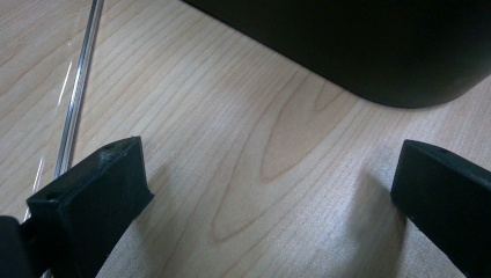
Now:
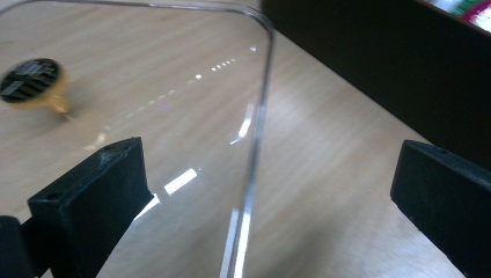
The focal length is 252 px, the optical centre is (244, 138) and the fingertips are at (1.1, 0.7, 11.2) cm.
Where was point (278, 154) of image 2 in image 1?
[109, 116]
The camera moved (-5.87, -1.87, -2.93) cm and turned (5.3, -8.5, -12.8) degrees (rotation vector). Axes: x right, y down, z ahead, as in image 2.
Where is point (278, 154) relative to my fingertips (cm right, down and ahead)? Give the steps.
Same point in image 1: (109, 116)
Lens distortion: small
Without the rotation = (109, 116) rotated by (-5.3, 8.5, 12.8) degrees = (159, 117)
Shift in x = 159 - 278 = -119 px
Pixels from centre = 159 - 244 = -85 px
Depth = (focal length · move right - pixels from centre · move ahead) / shift = (252 · (-5.87) - (-85) · (-2.93)) / (-119) = (-1479.24 - 249.05) / (-119) = -1728.29 / (-119) = 14.5 cm
Right of the camera = (x - centre x) · depth / focal length = (278 - 244) · 14.5 / 252 = 2.0 cm
Down from the camera = (y - centre y) · depth / focal length = (154 - 138) · 14.5 / 252 = 0.9 cm
Offset = (right, down, depth) - fingertips = (2.0, 0.9, 14.5) - (1.1, 0.7, 11.2) = (0.9, 0.2, 3.3) cm
Would closing now pinch that exact spot? no
